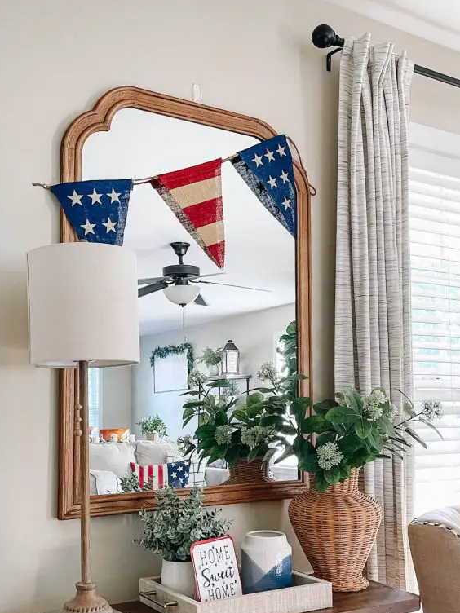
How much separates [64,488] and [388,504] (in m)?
1.00

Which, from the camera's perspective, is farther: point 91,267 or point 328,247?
point 328,247

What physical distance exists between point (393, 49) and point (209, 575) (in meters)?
1.76

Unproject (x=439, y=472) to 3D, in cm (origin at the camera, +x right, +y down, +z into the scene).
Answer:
(76, 60, 256)

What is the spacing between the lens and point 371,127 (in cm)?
223

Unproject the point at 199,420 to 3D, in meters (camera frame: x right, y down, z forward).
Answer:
(-0.08, 0.30, 1.86)

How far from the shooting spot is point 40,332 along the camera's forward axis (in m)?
1.39

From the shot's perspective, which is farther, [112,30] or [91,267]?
[112,30]

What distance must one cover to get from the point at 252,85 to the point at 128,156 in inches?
20.6

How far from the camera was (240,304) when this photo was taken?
78.2 inches

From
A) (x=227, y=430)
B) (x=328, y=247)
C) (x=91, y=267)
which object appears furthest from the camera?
(x=328, y=247)

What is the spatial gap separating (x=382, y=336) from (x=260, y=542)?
80 centimetres

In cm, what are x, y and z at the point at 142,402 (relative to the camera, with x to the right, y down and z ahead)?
(-22, 24, 177)

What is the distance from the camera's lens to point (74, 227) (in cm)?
171

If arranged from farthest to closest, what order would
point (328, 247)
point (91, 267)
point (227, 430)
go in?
point (328, 247) > point (227, 430) > point (91, 267)

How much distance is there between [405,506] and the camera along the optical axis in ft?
7.03

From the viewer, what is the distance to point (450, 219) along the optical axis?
2754 millimetres

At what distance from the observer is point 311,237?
220 cm

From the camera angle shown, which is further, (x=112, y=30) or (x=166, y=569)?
(x=112, y=30)

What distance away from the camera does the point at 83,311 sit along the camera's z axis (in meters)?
1.38

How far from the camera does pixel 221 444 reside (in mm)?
1876

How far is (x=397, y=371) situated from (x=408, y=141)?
2.47ft

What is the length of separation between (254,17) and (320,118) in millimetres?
359
